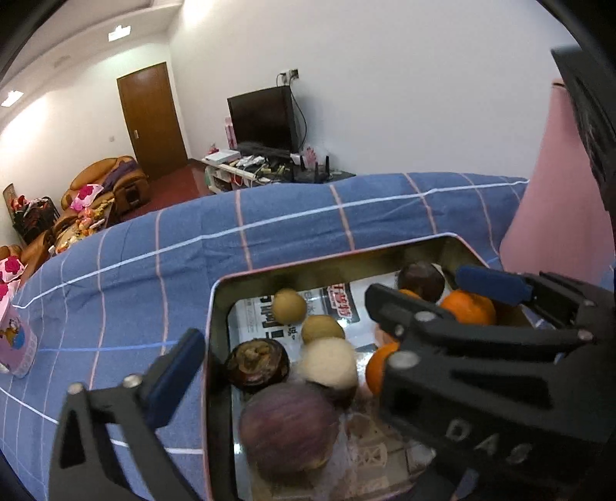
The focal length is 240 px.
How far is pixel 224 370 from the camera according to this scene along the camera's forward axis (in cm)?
13.2

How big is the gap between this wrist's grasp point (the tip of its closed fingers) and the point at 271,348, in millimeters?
24

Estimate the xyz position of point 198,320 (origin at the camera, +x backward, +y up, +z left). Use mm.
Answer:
(-182, -48, 87)

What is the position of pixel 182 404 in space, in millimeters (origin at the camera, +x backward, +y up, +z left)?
(-129, -100, 84)

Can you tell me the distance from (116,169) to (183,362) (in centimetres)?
363.0

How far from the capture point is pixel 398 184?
21.6 cm

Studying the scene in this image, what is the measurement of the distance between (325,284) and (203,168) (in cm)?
367.8

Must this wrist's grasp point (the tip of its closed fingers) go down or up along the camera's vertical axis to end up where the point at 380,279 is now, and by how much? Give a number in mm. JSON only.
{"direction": "up", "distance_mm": 22}

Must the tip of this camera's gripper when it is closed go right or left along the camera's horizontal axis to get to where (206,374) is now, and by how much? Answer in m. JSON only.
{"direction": "left", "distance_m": 0.049}

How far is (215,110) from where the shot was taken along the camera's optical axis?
2.118 m

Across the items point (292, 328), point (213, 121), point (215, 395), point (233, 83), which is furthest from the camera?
point (213, 121)

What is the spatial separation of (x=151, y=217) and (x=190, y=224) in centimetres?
5.6

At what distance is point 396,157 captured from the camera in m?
0.985

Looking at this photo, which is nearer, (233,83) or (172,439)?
(172,439)

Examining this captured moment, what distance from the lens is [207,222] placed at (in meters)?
0.202

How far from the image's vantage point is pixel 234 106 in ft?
4.917

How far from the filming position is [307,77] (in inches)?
42.39

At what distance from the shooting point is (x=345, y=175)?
1.238 metres

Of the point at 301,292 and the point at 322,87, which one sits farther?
the point at 322,87

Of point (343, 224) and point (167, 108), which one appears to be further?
point (167, 108)

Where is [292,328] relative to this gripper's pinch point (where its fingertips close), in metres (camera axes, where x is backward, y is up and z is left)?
(-0.039, -0.013, 0.007)

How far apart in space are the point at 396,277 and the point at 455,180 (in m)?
0.149

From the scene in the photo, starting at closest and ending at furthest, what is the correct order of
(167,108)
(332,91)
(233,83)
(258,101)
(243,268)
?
(243,268) < (332,91) < (258,101) < (233,83) < (167,108)

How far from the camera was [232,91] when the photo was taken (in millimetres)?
1697

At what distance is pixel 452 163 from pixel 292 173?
0.821 metres

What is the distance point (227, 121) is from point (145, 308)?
7.248ft

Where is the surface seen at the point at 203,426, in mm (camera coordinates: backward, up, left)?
(-83, -75, 45)
